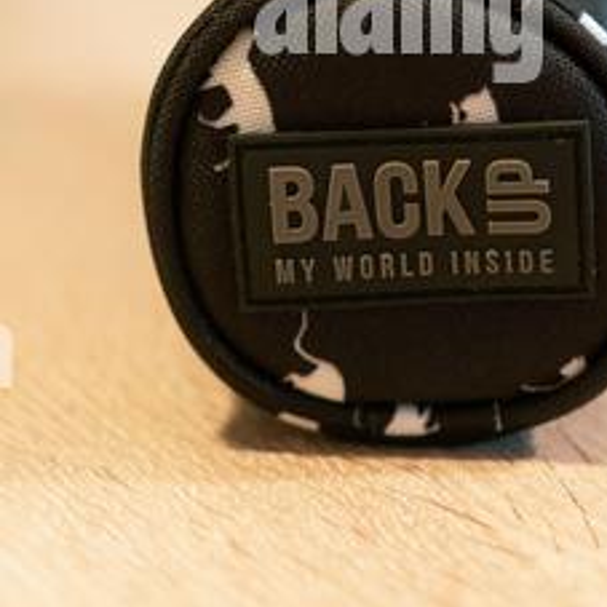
Q1. How long is the rubber logo patch at (413, 215) from one end to the other?
A: 57 mm
B: 20 mm
C: 11 mm
D: 33 mm
A1. A: 57 mm

Q2. How far is the black pencil case at (405, 137) from me, looking through this camera?
A: 449 mm
B: 216 mm
A2. A: 449 mm

